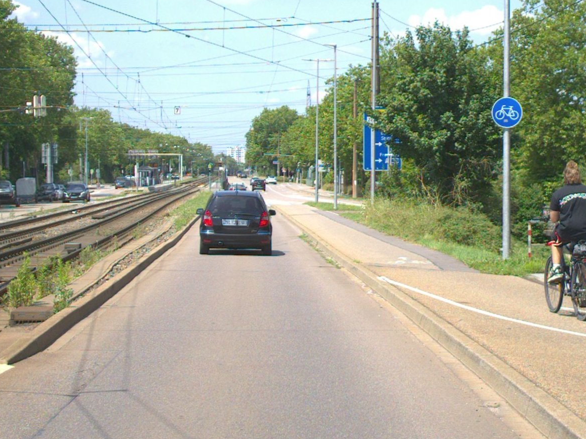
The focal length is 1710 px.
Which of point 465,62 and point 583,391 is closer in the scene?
point 583,391

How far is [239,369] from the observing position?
14734 millimetres

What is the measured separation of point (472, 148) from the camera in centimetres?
5018

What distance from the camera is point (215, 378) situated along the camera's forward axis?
1379 cm

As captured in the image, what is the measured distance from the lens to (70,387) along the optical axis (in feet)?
42.8

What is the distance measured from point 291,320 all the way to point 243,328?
1.16 metres

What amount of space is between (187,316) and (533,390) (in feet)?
30.1

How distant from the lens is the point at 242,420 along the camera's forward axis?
440 inches

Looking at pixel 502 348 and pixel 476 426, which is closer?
pixel 476 426

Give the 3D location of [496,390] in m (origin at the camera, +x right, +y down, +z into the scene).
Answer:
(1.57, 1.31, 13.24)

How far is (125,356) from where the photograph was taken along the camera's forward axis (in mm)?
16001

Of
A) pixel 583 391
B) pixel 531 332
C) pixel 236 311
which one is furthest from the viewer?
pixel 236 311

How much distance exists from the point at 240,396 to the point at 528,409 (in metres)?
2.14

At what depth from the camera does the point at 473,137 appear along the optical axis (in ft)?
165

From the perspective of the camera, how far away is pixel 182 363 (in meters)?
15.4

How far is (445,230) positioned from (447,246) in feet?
13.2

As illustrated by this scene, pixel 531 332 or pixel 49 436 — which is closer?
pixel 49 436

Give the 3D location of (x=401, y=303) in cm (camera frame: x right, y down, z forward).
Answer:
(146, 112, 2295)

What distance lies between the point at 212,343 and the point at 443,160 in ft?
111

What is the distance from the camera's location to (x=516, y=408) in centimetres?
1196

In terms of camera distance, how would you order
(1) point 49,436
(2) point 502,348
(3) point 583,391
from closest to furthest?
(1) point 49,436, (3) point 583,391, (2) point 502,348

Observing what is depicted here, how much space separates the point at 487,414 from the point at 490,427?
529 mm

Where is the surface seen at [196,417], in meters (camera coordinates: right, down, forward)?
(-0.64, 1.31, 11.40)
